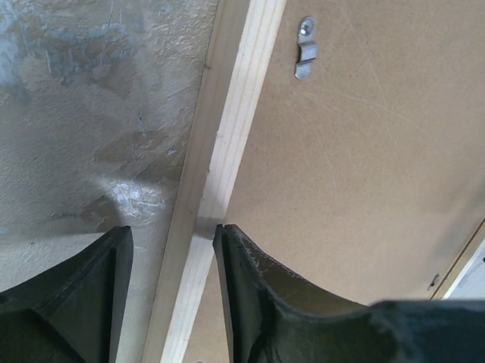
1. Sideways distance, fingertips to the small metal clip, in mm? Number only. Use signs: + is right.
+55
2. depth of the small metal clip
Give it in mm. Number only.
146
